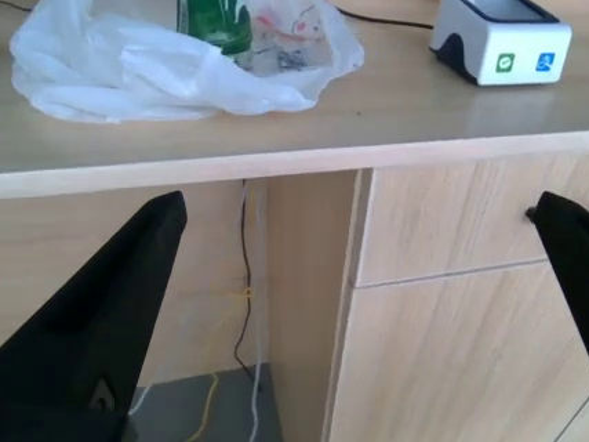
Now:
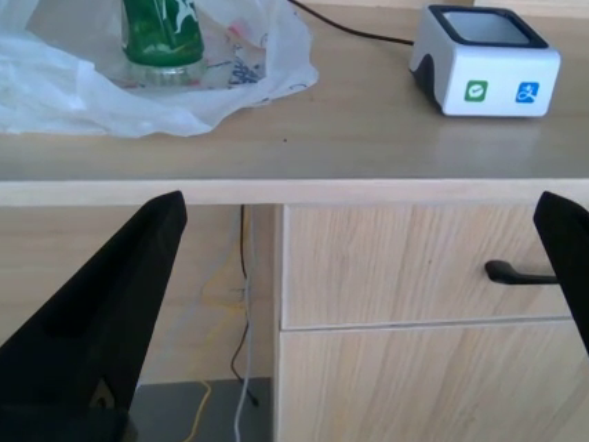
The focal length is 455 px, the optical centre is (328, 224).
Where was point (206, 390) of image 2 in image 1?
[213, 381]
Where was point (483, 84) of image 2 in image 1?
[511, 57]
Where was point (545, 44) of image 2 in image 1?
[556, 19]
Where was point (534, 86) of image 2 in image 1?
[551, 56]
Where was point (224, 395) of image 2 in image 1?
[229, 384]
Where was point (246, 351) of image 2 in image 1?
[254, 337]
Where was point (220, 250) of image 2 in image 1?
[224, 240]
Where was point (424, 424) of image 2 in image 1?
[462, 366]
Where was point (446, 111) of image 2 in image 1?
[480, 81]
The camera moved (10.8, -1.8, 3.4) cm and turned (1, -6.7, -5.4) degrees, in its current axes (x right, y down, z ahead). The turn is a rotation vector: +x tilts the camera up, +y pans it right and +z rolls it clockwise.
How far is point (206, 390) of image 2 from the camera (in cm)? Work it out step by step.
Match in image 1: (213, 381)
Lens distortion: small
Without the rotation = (213, 381) rotated by (-1, 6.7, 5.4) degrees = (253, 377)
Shift in x = 253 - 206 = 47 px
Pixels from centre = 253 - 328 = -75 px
Depth = (focal length * move right - pixels from centre * move ahead) / shift = (455 * 10.8 - (-75) * 3.4) / 47 = (4914 - (-255)) / 47 = 5169 / 47 = 110.0 cm
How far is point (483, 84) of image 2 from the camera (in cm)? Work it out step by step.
Match in image 1: (511, 57)
Lens distortion: small
Without the rotation = (511, 57) rotated by (-1, 6.7, 5.4) degrees = (590, 78)
Shift in x = 590 - 483 = 107 px
Pixels from centre = 590 - 328 = 262 px
Depth = (focal length * move right - pixels from centre * move ahead) / shift = (455 * 10.8 - 262 * 3.4) / 107 = (4914 - 890.8) / 107 = 4023.2 / 107 = 37.6 cm
